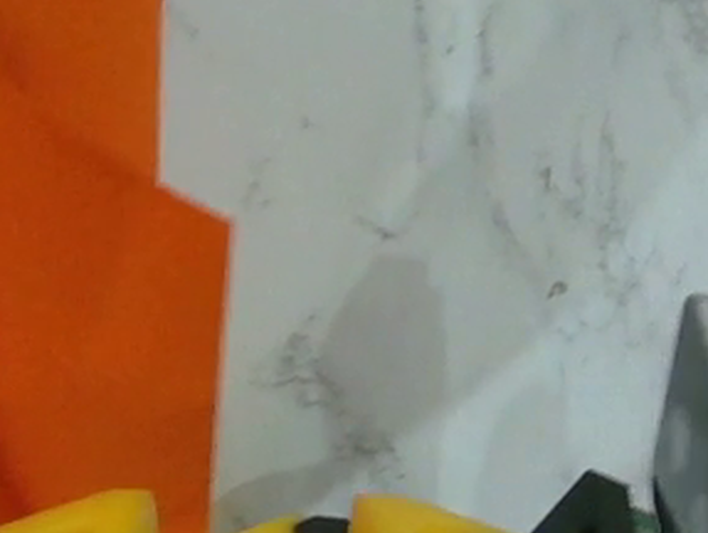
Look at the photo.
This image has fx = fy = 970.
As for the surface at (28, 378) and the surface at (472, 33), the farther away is the surface at (472, 33).
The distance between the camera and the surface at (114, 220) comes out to fifteen centimetres.
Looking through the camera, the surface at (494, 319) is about twenty-nine centimetres away.
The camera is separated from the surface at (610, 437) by forty-one centimetres.
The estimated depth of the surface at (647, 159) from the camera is thirty-eight centimetres.
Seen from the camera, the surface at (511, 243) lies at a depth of twenty-nine centimetres.
